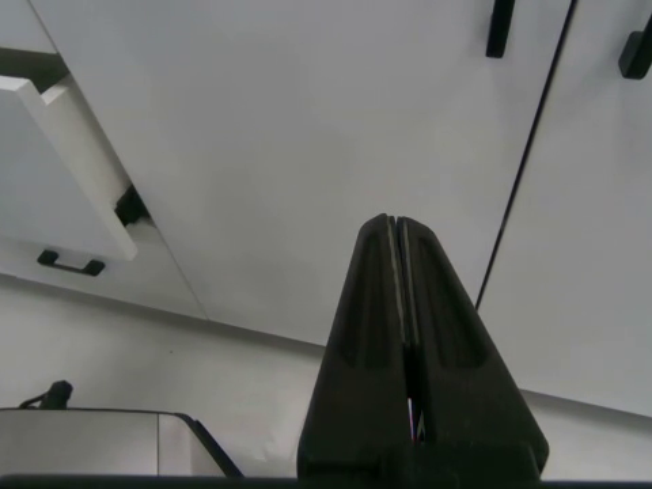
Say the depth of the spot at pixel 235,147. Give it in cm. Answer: 42.0 cm
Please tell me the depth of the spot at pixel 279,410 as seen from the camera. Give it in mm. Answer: 729 mm
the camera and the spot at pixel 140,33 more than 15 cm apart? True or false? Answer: true
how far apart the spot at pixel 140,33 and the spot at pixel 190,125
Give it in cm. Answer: 8.5 cm
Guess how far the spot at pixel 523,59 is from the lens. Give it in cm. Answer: 28.7 cm
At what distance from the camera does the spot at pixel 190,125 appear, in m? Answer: 0.414 m
